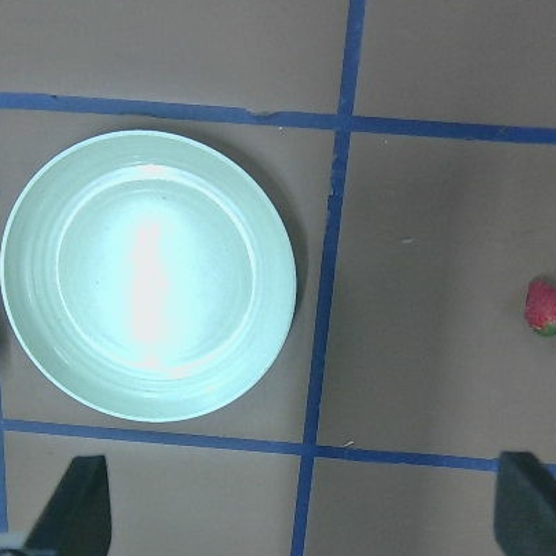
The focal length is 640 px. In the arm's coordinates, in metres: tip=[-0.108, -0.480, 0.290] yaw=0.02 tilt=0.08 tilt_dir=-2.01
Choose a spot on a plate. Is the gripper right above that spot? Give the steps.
Plate: at (147, 267)
Spot straight below the gripper: (296, 249)
Error right in the image ≈ -0.101 m
Error up in the image ≈ -0.010 m
Image right, in the arm's axes = (cos(yaw), sin(yaw)) = (cos(0.02), sin(0.02)) = (1.000, 0.020)
Image up, in the arm's axes = (-sin(yaw), cos(yaw)) = (-0.020, 1.000)
Move = error right × image right + error up × image up = -0.101 × (1.000, 0.020) + (-0.010) × (-0.020, 1.000) = (-0.101, -0.012) m
Goal = tip + move = (-0.108, -0.480) + (-0.101, -0.012) = (-0.209, -0.492) m
Distance to move = √((-0.101)² + (-0.012)²) = 0.102 m
Lined up (within 0.02 m)? 0.102 ≥ 0.02, so no
